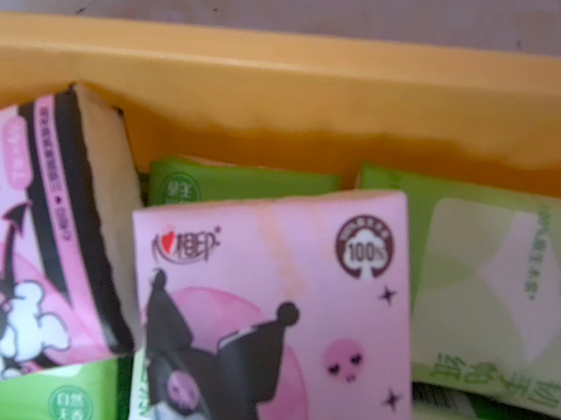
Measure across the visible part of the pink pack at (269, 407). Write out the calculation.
True size ~ 4.5 cm
Edge pixels: (152, 415), (409, 398)
Size in pixels = sqrt((409 - 152)**2 + (415 - 398)**2) = 258 px
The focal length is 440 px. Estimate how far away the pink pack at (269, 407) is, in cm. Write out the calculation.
Distance = focal length * true size / size in pixels = 440 * 4.5 / 258 = 7.7 cm
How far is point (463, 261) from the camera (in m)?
0.10
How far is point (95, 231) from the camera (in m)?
0.09
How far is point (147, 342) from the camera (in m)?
0.08
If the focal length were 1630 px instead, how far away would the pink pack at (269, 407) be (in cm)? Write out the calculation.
Distance = focal length * true size / size in pixels = 1630 * 4.5 / 258 = 28.4 cm
